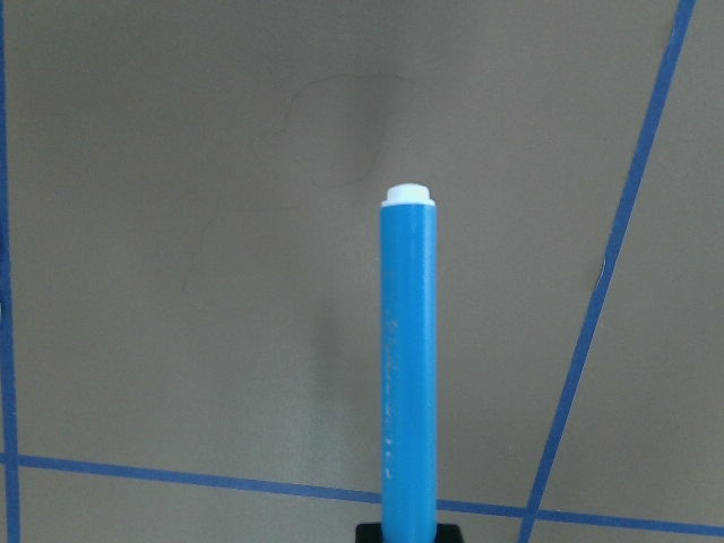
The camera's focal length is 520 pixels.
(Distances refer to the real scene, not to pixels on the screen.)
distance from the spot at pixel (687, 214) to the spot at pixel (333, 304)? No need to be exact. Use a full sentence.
From the spot at pixel (687, 214) to the spot at pixel (333, 304) it is 25 cm.
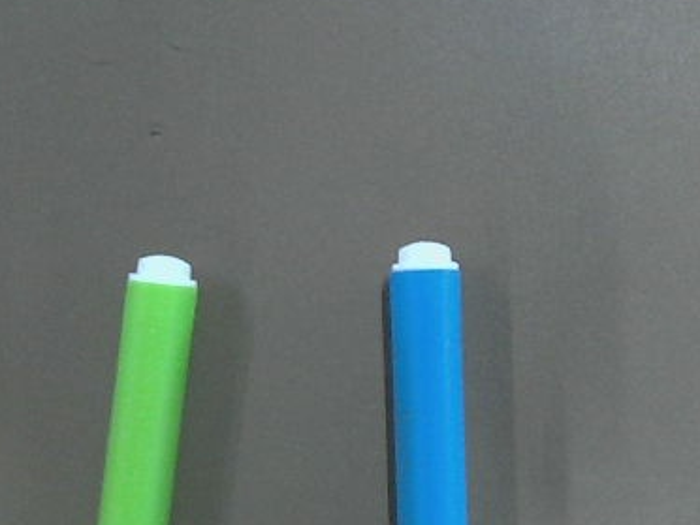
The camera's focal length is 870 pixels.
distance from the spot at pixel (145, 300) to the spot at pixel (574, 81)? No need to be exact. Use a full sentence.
From the spot at pixel (145, 300) to the spot at pixel (574, 81) it is 11 cm.
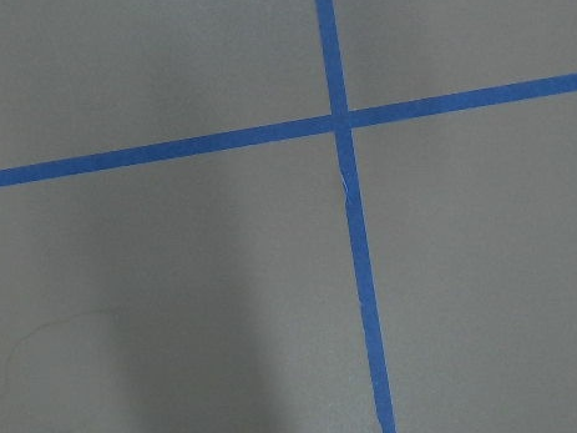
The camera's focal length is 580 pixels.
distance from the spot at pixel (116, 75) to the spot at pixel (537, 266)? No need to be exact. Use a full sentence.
From the spot at pixel (116, 75) to the spot at pixel (537, 266) it is 28 cm.
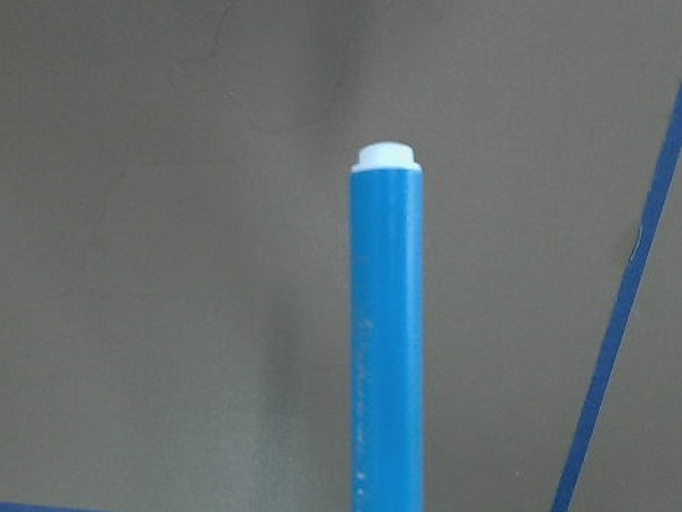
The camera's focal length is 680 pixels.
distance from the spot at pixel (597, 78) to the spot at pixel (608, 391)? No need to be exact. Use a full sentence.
From the spot at pixel (597, 78) to the spot at pixel (608, 391) it is 18 cm.
